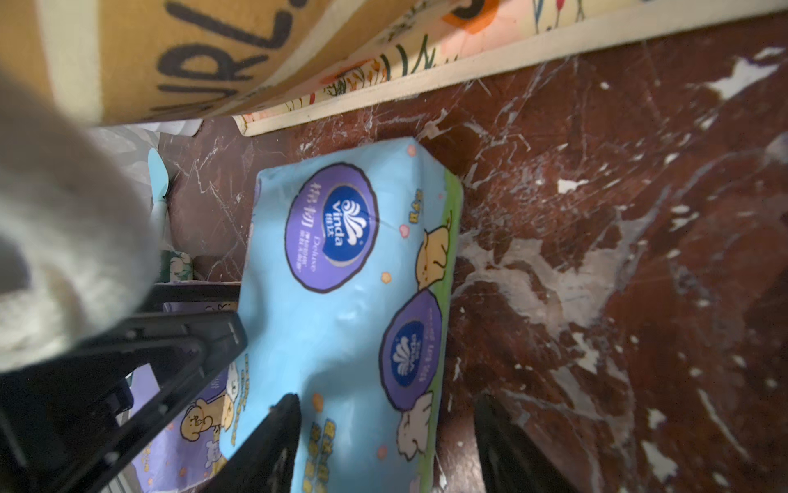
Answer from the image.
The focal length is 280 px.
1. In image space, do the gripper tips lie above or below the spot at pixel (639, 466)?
above
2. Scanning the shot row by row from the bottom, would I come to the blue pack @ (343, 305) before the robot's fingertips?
no
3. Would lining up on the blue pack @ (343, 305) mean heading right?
no
